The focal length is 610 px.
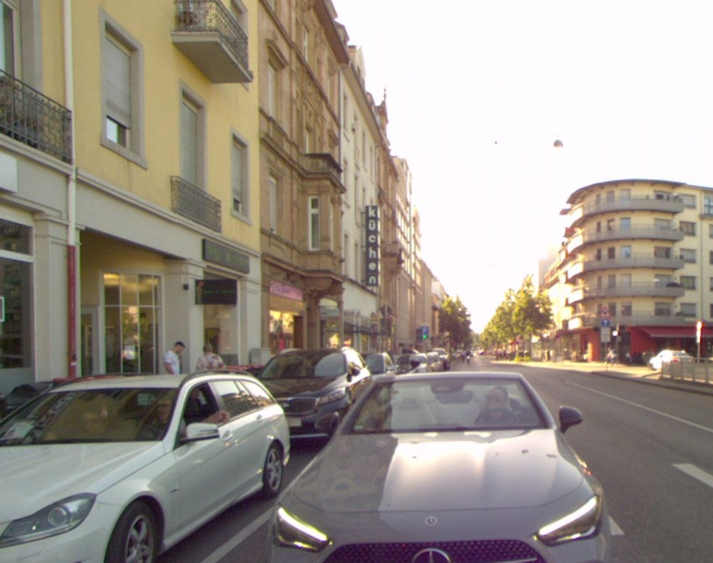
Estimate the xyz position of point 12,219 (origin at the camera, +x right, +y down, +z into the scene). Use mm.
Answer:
(-4954, -837, 10634)

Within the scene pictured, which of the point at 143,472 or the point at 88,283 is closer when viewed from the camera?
the point at 143,472

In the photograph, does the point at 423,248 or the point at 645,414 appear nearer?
the point at 645,414

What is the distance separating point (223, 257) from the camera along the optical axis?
17328 millimetres

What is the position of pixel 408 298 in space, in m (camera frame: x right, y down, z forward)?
(5.65, 1.79, 61.71)

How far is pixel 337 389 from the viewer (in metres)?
10.2

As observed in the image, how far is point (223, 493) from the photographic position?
5571 millimetres

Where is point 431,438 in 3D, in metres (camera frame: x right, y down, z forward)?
(0.76, 1.55, 5.94)

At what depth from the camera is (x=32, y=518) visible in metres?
3.88

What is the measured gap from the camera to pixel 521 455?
382cm

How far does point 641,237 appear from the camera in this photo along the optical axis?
57.5 meters

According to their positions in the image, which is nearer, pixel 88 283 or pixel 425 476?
pixel 425 476

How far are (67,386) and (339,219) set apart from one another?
16.9 meters

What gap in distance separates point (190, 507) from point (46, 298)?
22.9 ft

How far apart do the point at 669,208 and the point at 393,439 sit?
6029 cm

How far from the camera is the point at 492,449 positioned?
3.99 metres

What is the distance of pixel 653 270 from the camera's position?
5708 centimetres

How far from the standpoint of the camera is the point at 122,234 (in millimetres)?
12990

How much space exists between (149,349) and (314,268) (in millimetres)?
9179

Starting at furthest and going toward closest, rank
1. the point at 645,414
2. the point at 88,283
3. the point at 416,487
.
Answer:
the point at 88,283, the point at 645,414, the point at 416,487

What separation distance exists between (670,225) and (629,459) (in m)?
58.1

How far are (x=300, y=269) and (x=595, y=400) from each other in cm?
1148

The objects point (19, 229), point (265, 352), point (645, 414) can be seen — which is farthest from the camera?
point (265, 352)
